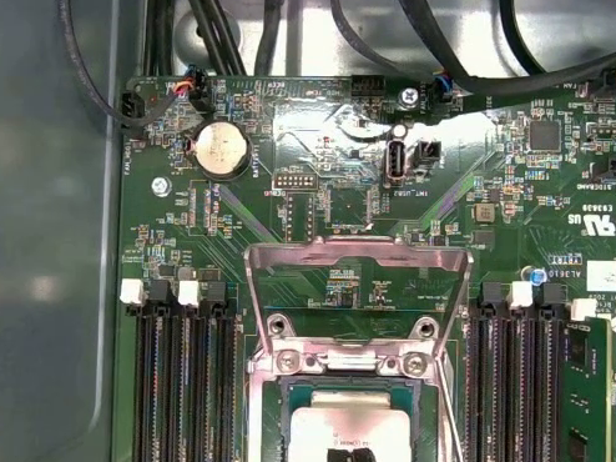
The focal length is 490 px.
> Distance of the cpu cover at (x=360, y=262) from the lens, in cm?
around 18.6 centimetres
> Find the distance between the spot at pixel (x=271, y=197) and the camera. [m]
around 0.191 metres
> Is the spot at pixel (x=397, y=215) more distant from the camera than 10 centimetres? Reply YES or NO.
YES
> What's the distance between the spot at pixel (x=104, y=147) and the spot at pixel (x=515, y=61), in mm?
around 166 millimetres
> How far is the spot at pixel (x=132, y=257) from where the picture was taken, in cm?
around 19.2 centimetres
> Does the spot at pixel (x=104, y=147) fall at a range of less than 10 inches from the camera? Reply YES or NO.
YES
